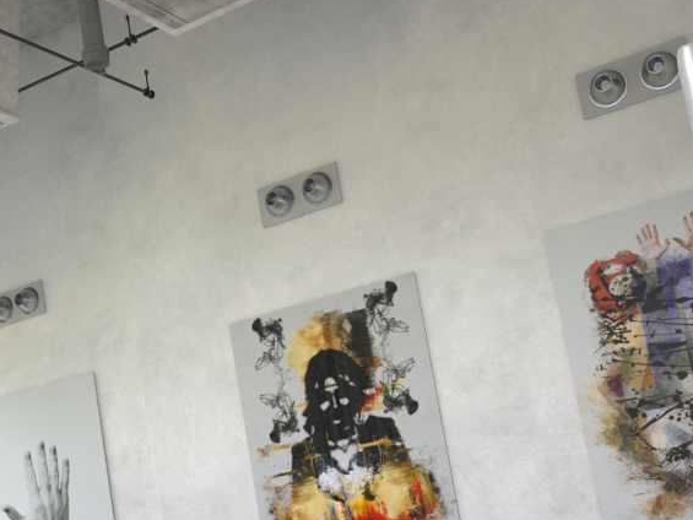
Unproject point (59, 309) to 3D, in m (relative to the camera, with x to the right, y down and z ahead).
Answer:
(-3.83, 0.65, 14.18)

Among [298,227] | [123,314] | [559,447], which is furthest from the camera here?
[123,314]

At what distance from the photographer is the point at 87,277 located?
14.0 meters

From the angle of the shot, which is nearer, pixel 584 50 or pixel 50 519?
pixel 584 50

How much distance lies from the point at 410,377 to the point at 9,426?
6.20 meters

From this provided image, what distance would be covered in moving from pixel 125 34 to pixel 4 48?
304 centimetres

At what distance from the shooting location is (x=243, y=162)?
12559mm

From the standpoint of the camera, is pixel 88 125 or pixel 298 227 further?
pixel 88 125

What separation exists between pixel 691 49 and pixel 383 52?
10029mm

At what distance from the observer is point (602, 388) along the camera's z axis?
10.3 metres

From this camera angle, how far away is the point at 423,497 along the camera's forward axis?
1095cm

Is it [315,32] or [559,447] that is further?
[315,32]

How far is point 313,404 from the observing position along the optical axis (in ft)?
38.3

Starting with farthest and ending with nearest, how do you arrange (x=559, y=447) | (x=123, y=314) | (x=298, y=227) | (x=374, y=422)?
(x=123, y=314), (x=298, y=227), (x=374, y=422), (x=559, y=447)

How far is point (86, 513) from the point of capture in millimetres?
13500

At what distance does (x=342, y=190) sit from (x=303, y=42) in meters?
1.79

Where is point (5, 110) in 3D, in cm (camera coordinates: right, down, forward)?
(-330, -144, 1045)

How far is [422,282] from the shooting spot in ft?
37.1

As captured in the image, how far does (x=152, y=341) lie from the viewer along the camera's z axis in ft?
42.1

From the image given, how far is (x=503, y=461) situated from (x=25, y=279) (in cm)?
732

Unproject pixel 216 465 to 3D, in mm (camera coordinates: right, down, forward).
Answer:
(-1495, 2360, 12184)

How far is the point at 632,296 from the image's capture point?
10.3m

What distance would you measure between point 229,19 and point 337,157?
7.55 ft
